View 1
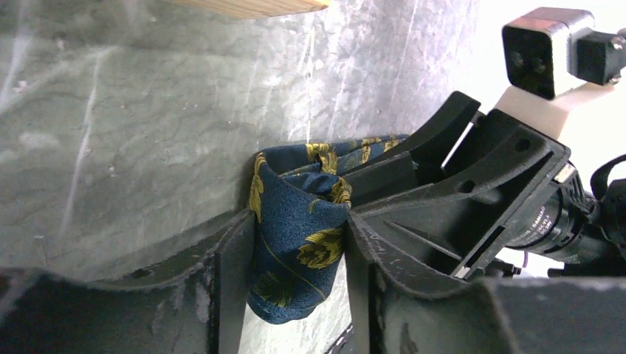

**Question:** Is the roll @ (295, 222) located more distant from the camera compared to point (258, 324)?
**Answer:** no

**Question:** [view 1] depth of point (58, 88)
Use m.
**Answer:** 0.097 m or so.

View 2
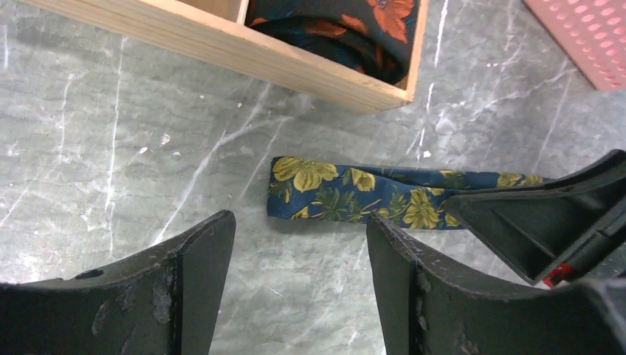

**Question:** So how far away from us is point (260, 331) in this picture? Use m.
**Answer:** Somewhere near 0.212 m.

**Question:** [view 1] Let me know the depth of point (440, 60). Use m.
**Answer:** Roughly 0.459 m from the viewpoint.

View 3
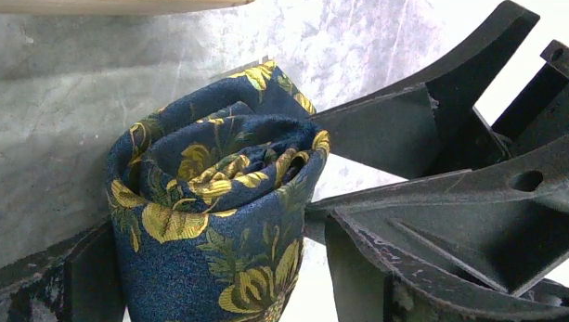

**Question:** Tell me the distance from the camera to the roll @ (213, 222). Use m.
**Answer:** I'd estimate 0.097 m.

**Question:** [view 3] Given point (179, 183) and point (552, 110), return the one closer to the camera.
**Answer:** Closer: point (179, 183)

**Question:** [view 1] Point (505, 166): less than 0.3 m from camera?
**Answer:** yes

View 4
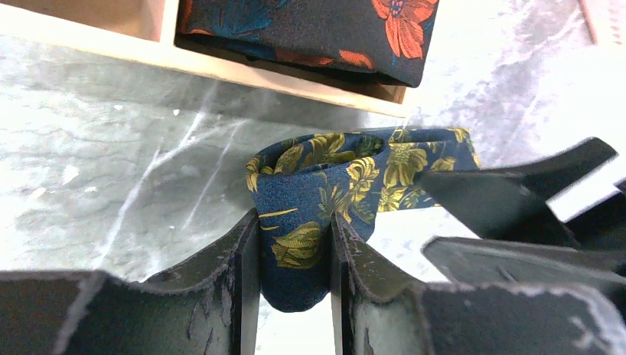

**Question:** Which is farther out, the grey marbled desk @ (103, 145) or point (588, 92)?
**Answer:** Point (588, 92) lies farther out.

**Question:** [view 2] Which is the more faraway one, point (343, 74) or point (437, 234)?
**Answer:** point (437, 234)

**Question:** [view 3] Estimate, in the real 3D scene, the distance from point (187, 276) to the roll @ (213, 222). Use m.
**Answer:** ~0.016 m

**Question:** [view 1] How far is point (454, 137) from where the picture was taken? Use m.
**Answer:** Estimated at 0.211 m.

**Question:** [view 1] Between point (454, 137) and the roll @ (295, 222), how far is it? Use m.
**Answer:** They're about 0.136 m apart.

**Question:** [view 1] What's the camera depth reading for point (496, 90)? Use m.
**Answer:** That's 0.693 m.

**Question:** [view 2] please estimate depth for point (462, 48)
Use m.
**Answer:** Somewhere near 0.292 m.

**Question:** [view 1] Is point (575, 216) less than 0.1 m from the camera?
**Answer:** no

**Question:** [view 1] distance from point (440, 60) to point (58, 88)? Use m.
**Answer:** Best guess: 0.471 m.

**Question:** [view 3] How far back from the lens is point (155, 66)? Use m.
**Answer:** 0.147 m or so.

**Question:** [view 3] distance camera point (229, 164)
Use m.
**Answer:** Roughly 0.140 m.

